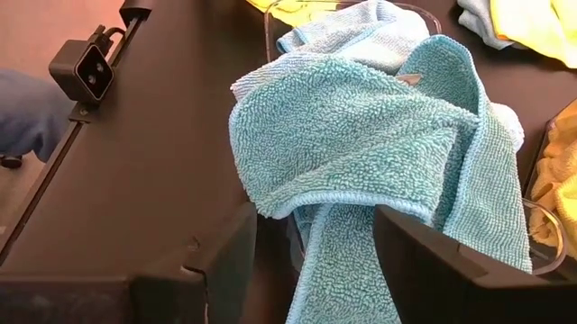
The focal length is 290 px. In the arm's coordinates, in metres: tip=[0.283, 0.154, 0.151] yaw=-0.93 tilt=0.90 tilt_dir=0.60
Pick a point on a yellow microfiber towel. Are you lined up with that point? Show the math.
Yellow microfiber towel: pixel (554, 192)
Going straight down, the gripper lands at: (303, 250)
Offset right in the picture ~ 0.258 m
Offset up in the picture ~ 0.085 m
Picture right, in the arm's axes = (cos(yaw), sin(yaw)) = (cos(-0.93), sin(-0.93)) = (0.598, -0.802)
Picture up, in the arm's axes = (-sin(yaw), cos(yaw)) = (0.802, 0.598)
Move = offset right * picture right + offset up * picture up = 0.258 * (0.598, -0.802) + 0.085 * (0.802, 0.598) = (0.222, -0.156) m
Target = tip + move = (0.283, 0.154) + (0.222, -0.156) = (0.505, -0.002) m
Length of the move = sqrt(0.222**2 + (-0.156)**2) = 0.271 m
Lined up (within 0.02 m)? 0.271 >= 0.02, so no
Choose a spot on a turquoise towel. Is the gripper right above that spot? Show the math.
Turquoise towel: pixel (353, 140)
Going straight down, the gripper lands at: (303, 250)
Offset right in the picture ~ 0.026 m
Offset up in the picture ~ 0.055 m
Picture right, in the arm's axes = (cos(yaw), sin(yaw)) = (cos(-0.93), sin(-0.93)) = (0.598, -0.802)
Picture up, in the arm's axes = (-sin(yaw), cos(yaw)) = (0.802, 0.598)
Move = offset right * picture right + offset up * picture up = 0.026 * (0.598, -0.802) + 0.055 * (0.802, 0.598) = (0.060, 0.012) m
Target = tip + move = (0.283, 0.154) + (0.060, 0.012) = (0.343, 0.166) m
Length of the move = sqrt(0.060**2 + 0.012**2) = 0.061 m
Lined up (within 0.02 m)? 0.061 >= 0.02, so no
